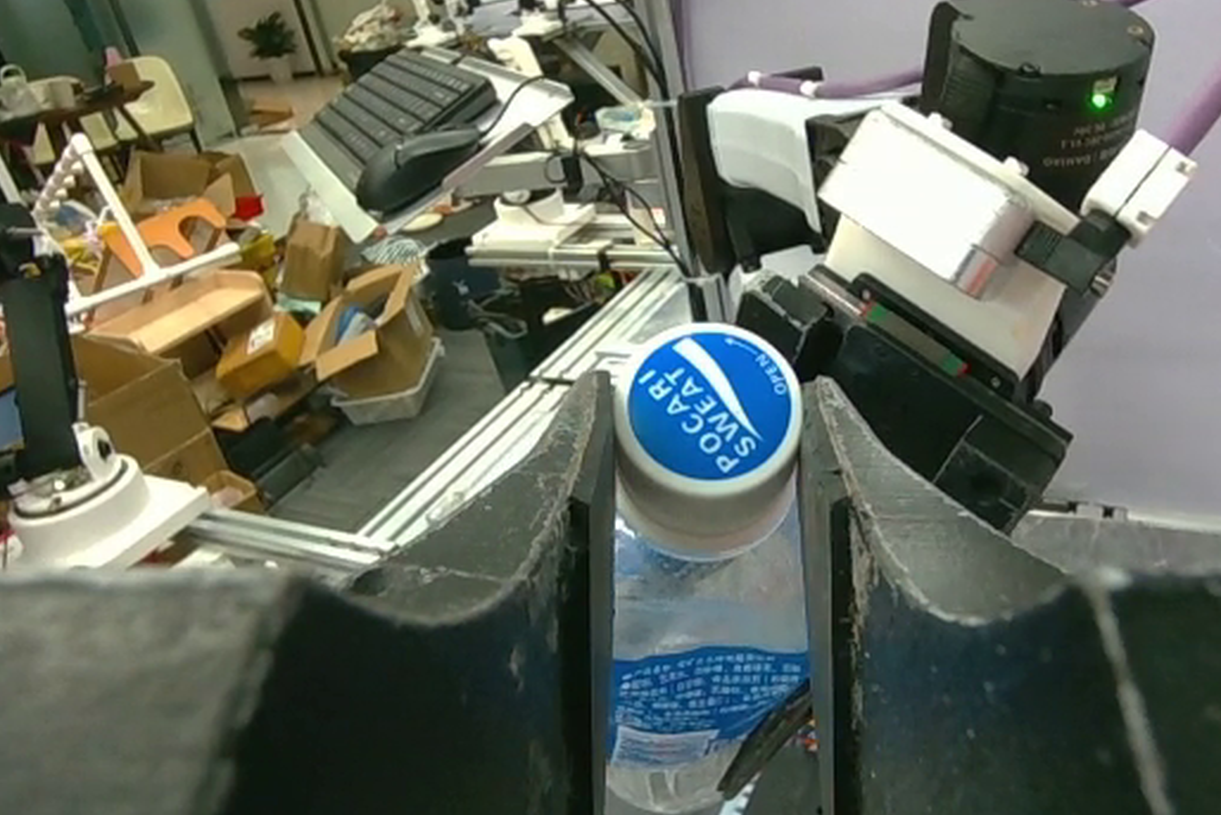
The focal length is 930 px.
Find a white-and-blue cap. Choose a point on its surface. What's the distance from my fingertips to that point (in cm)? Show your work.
Where the fingertips would meet: at (711, 396), depth ≈ 14.9 cm
White-and-blue cap: at (706, 400), depth ≈ 13.9 cm
Forward = object depth − fingertip depth = 13.9 − 14.9 = -1.0 cm
Right of the fingertips ≈ -0.1 cm
Down from the fingertips ≈ -0.1 cm
Straight-line distance = √(forward² + right² + down²) = √((-1.0)² + (-0.1)² + (-0.1)²) = 1.0 cm
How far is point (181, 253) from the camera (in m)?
2.618
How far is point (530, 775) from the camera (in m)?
0.067
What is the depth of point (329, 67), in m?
5.475
